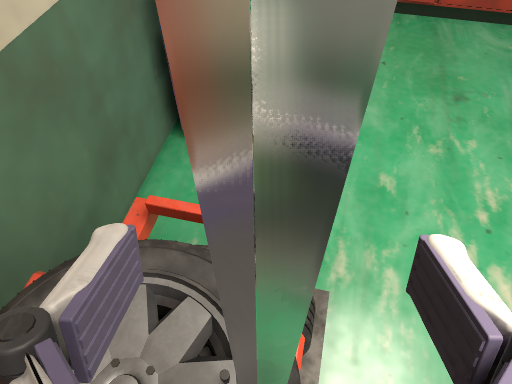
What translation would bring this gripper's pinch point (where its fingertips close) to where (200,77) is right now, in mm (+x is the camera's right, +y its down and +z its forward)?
(-15, -40, -79)

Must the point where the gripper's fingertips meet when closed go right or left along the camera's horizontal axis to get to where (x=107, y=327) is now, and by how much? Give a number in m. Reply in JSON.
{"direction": "left", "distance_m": 0.050}

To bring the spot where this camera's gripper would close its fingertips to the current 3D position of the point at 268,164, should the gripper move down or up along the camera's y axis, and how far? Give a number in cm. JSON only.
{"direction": "up", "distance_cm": 2.7}

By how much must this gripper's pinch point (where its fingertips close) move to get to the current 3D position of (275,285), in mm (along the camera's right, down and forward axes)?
(-1, 2, -35)

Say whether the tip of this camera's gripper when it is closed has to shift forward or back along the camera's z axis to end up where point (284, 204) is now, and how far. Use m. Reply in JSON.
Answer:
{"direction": "back", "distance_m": 0.064}

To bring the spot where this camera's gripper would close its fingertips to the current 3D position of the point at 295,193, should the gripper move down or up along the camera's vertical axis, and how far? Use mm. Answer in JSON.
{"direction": "up", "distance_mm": 23}

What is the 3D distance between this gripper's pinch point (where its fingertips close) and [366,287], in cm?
155.8

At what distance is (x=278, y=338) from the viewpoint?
0.14m

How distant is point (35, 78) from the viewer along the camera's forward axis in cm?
110.6

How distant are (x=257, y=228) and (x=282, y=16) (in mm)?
43

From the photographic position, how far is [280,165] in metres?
0.06

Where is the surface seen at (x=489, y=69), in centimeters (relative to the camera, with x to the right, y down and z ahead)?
(155.9, -81.8, 250.6)

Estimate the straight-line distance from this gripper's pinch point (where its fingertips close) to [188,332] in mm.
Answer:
571

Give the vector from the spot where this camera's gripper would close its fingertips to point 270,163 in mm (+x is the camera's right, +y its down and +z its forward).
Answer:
(-4, -28, -74)

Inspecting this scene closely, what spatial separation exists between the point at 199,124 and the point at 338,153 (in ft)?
0.08

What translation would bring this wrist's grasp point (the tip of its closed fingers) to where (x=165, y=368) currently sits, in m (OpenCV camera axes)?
(-0.155, 0.267, 0.483)

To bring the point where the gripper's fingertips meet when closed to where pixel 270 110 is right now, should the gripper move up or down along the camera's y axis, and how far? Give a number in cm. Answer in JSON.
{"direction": "up", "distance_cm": 3.4}

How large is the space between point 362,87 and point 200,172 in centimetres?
3.7

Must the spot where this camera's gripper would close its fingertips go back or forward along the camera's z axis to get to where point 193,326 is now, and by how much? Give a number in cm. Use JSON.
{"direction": "forward", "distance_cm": 51.8}

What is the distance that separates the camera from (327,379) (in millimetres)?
1361
